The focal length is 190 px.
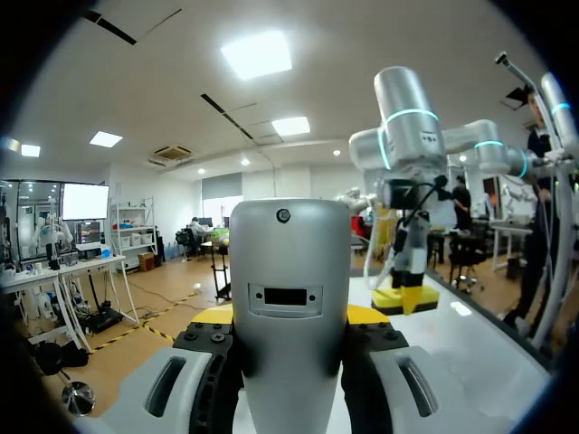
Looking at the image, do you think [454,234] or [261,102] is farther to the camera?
[261,102]

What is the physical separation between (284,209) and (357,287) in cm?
60.1

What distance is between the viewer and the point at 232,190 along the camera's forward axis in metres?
5.245

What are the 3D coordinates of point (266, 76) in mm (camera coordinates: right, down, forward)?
(-316, -1694, 1703)

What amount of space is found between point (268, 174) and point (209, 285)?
3411 millimetres

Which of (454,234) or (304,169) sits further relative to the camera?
(304,169)

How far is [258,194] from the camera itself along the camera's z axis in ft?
17.001

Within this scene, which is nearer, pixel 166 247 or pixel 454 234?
pixel 454 234

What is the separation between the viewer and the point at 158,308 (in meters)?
1.729

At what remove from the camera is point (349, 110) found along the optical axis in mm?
2585

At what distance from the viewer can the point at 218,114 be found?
2380 mm

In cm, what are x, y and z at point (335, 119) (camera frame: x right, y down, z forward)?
(71.4, -180.7, 292.2)

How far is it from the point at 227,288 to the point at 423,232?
2512 millimetres

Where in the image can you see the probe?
(289, 298)

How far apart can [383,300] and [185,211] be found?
5841mm

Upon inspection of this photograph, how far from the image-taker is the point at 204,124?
2575 millimetres

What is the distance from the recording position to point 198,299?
2158mm

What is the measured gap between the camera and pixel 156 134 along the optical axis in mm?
2383
